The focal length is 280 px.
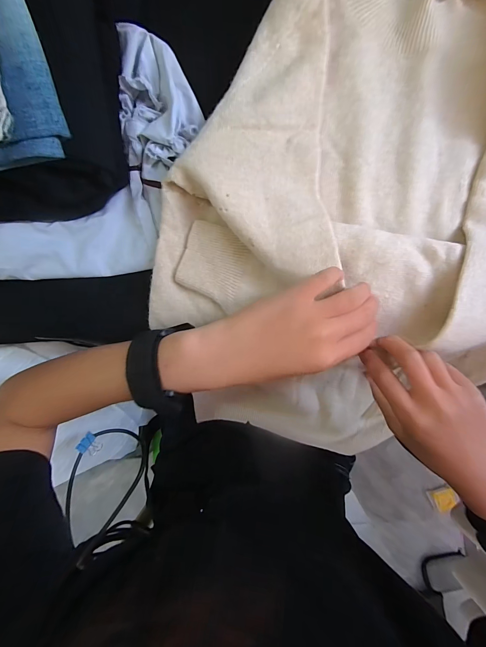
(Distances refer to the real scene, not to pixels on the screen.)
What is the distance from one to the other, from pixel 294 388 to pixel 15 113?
369mm

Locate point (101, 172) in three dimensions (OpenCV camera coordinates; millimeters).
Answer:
(-114, -121, 225)

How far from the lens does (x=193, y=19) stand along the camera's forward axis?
0.293 metres

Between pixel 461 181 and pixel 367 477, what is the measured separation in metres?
0.963

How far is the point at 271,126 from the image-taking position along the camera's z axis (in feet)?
0.802

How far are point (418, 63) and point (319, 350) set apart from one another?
0.931 feet

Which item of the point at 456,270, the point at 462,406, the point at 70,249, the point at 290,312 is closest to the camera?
the point at 290,312

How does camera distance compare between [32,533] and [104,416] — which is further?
[104,416]

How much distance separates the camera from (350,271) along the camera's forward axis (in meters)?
0.248

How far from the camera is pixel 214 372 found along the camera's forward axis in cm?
18.8

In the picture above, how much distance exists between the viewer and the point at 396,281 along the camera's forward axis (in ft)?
0.809

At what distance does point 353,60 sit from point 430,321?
248 millimetres

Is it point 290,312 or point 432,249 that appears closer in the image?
point 290,312

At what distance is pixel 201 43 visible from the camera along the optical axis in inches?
11.87

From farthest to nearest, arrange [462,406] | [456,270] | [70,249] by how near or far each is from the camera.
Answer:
[70,249] → [456,270] → [462,406]

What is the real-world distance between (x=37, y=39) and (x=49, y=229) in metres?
0.134

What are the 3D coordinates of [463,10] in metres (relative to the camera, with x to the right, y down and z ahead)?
(0.196, -0.278, 0.249)

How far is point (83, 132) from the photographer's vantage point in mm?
211

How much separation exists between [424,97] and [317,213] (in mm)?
148

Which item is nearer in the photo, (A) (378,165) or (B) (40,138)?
(B) (40,138)

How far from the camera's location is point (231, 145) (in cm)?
23.8

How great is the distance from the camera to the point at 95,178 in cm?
23.1

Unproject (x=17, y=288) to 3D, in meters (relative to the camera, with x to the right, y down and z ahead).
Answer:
(-0.402, -0.063, 0.501)
